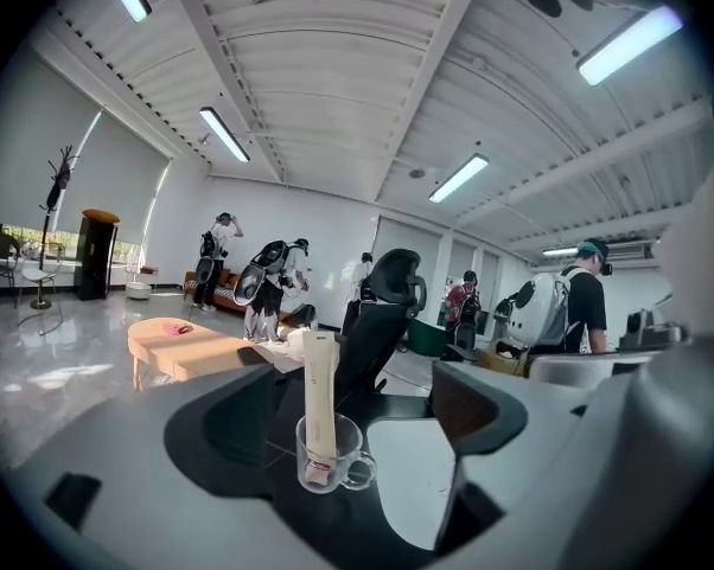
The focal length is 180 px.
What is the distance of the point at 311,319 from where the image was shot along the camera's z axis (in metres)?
2.735

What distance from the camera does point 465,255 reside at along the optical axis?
3.810 meters

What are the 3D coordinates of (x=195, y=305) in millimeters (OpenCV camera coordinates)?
(-2695, 356, 2390)

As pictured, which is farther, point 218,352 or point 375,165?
point 375,165

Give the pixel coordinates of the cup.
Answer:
(332,456)

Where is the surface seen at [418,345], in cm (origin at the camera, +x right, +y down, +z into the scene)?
(113.9, 114.1, 316.8)

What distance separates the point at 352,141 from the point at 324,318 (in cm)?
294.2

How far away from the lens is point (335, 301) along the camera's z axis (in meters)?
3.388

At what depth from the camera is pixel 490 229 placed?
3328mm

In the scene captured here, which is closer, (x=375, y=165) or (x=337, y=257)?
(x=375, y=165)

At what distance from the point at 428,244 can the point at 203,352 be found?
13.173ft

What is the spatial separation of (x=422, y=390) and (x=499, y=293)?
3.545 m

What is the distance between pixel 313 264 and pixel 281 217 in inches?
45.65

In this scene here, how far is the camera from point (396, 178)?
259.8 cm

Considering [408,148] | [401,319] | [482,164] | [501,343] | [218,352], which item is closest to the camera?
[401,319]

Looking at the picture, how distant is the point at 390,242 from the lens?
3.604 metres

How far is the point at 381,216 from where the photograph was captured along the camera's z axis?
3.553 metres

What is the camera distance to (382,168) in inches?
89.75
